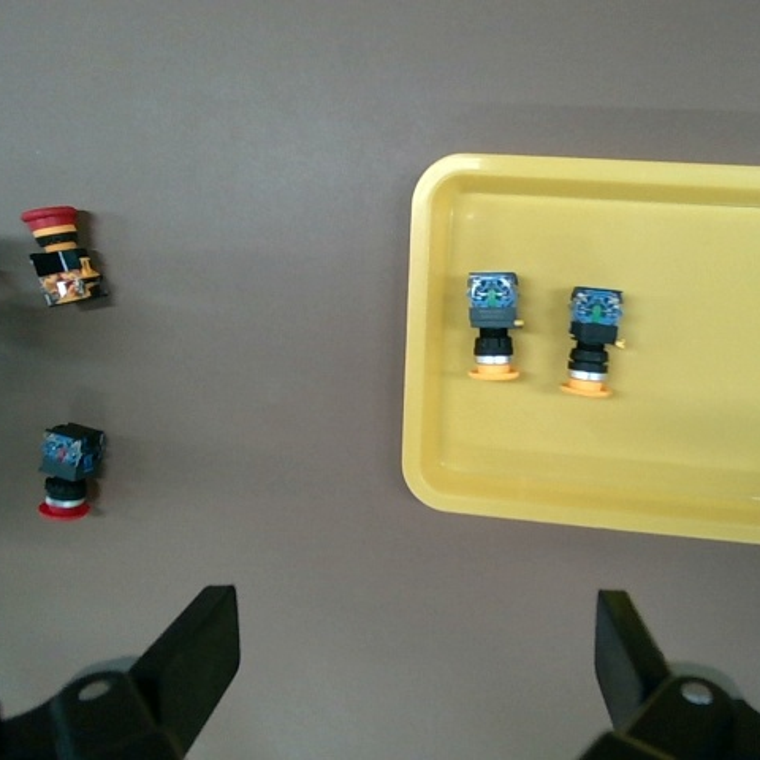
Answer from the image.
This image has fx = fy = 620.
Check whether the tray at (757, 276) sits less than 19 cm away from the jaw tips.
nope

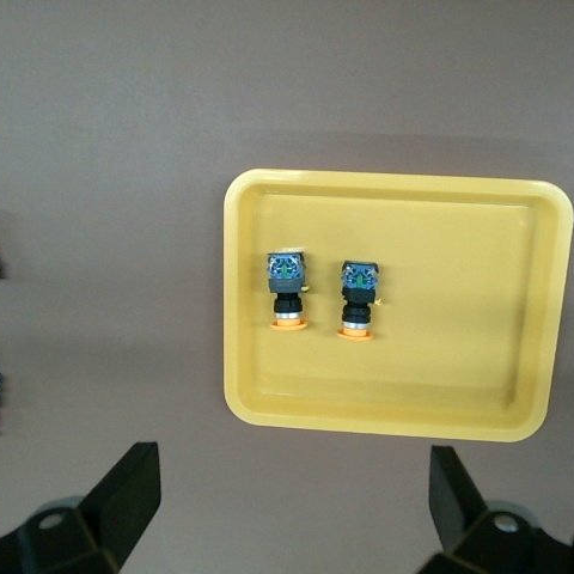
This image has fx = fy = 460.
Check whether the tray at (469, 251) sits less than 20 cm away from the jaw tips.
nope

